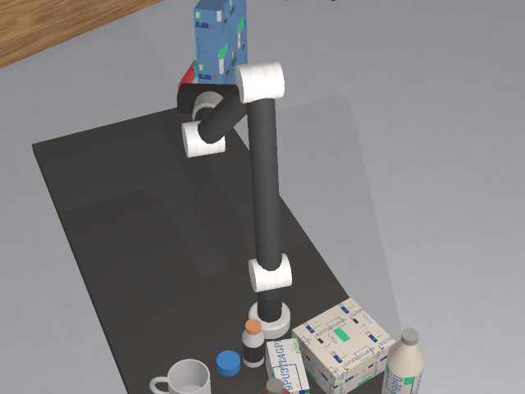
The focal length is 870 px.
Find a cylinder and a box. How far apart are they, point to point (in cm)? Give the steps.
Cylinder: pixel (228, 363), depth: about 169.4 cm
Box: pixel (343, 347), depth: about 165.3 cm
Gap in the image plane: about 22.4 cm
Depth gap = 169.4 - 165.3 = 4.1 cm
Total distance = sqrt(gap in the image plane^2 + depth gap^2) = sqrt(22.4^2 + 4.1^2) = 22.8 cm
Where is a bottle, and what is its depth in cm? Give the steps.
Pixel: (253, 344)
Edge pixels: (243, 343), (263, 343)
Span in pixels = 263 - 243 = 20 px
True span: about 4.0 cm
Distance from the camera = focal length * true span / span in pixels = 870 * 4.0 / 20 = 174.0 cm
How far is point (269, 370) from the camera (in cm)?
166.6
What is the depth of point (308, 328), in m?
1.686
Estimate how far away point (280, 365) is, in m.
1.627
